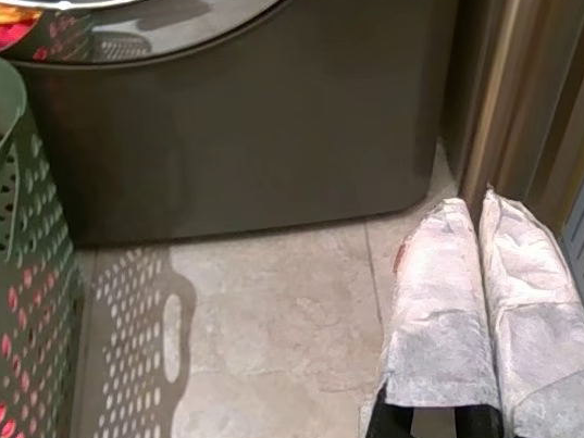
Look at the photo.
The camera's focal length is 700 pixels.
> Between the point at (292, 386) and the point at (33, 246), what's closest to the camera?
the point at (33, 246)
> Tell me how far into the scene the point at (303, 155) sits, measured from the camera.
approx. 80.8 cm
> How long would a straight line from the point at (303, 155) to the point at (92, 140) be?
approx. 21.8 cm
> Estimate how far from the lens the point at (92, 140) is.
approx. 77.4 cm
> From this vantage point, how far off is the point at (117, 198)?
approx. 84.7 cm
